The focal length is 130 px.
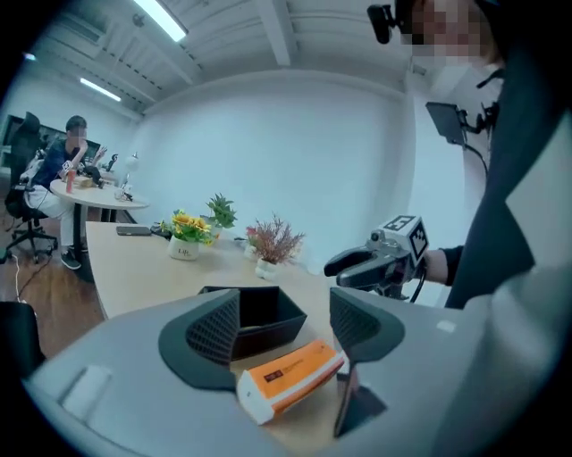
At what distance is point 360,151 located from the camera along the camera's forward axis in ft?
3.109

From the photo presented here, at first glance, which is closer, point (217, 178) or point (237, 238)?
point (237, 238)

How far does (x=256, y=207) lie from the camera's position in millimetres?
1104

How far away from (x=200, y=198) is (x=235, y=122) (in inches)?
35.61

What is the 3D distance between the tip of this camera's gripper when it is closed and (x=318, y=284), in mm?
705

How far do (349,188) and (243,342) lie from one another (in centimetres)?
108.3

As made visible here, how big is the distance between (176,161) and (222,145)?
2.436ft

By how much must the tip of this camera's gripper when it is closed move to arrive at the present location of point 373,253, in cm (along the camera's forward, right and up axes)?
(11.0, 15.3, 0.5)

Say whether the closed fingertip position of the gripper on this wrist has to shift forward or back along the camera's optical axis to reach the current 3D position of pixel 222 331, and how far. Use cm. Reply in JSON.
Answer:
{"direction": "back", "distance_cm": 4.8}

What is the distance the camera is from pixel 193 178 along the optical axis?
1249mm

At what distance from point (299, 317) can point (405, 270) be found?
230mm

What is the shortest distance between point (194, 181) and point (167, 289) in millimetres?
1341

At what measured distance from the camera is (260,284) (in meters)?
0.522

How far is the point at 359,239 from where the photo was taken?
3.083ft

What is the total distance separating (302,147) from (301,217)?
0.601 m

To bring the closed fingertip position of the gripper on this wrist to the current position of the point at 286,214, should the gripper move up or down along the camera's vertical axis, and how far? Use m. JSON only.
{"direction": "up", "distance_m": 0.154}

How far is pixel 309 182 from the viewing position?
1.021 m

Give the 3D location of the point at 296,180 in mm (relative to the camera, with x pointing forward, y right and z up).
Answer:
(1042, 85, 375)

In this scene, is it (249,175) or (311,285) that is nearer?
(311,285)

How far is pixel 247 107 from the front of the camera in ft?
3.864

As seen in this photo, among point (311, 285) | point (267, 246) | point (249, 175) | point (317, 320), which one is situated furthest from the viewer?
point (249, 175)

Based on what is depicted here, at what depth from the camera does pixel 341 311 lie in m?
0.071

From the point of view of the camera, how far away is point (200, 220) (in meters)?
0.506

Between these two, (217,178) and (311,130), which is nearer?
(311,130)

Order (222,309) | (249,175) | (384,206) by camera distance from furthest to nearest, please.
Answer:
(249,175)
(384,206)
(222,309)

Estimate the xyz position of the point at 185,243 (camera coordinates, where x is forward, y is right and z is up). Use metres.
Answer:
(0.442, -0.381, -0.060)

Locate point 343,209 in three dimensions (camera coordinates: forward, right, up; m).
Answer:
(0.969, 0.439, 0.138)
